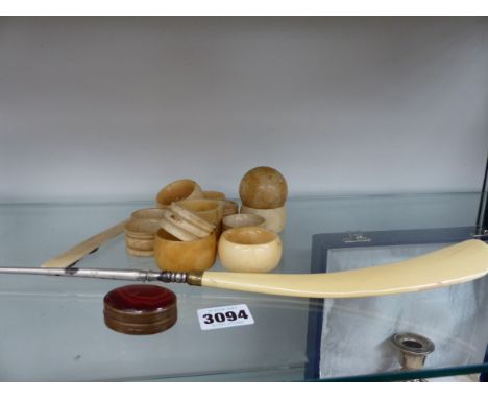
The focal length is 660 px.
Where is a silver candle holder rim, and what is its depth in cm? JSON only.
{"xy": [413, 344], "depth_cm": 48.6}
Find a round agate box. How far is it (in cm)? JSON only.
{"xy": [140, 309], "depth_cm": 48.7}
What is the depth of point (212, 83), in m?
0.700
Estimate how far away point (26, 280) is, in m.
0.557
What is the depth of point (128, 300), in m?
0.497
